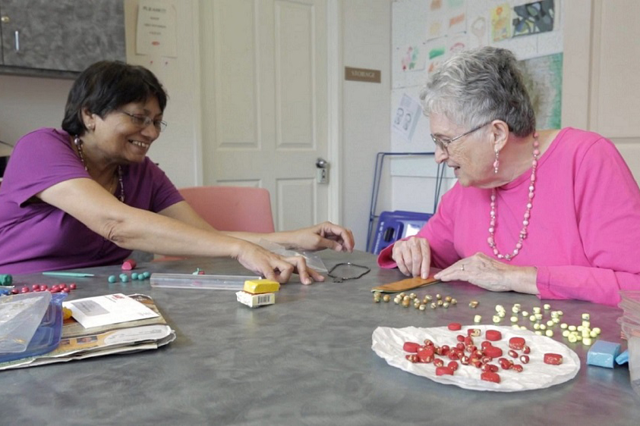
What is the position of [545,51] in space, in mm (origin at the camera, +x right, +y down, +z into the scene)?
(1291, -923, 3223)

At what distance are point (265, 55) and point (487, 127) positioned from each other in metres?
2.60

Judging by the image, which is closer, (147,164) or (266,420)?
(266,420)

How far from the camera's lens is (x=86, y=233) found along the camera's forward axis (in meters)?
1.66

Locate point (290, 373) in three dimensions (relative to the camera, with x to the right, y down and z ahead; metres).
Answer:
(-0.04, 0.22, 0.77)

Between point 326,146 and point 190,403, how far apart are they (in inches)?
138

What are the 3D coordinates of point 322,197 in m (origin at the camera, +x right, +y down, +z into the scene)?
(0.02, -0.11, 4.09)

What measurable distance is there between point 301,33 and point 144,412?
11.6ft

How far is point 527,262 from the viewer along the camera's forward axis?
1.41 m

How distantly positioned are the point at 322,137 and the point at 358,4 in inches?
39.1

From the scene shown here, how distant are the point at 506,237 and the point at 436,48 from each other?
8.96ft

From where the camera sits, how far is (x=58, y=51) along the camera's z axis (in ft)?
8.38

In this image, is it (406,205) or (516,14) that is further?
(406,205)

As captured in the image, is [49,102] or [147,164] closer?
[147,164]

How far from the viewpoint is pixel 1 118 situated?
8.95ft

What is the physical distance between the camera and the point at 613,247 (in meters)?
1.22

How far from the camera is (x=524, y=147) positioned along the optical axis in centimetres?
144

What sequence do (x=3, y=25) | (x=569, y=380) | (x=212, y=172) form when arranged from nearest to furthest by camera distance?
1. (x=569, y=380)
2. (x=3, y=25)
3. (x=212, y=172)

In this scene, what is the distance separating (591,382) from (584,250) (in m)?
0.67

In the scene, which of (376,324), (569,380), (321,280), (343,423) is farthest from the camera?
(321,280)

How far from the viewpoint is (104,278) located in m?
1.42

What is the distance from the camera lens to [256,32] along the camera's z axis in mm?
3682

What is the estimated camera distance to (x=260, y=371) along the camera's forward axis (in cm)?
77
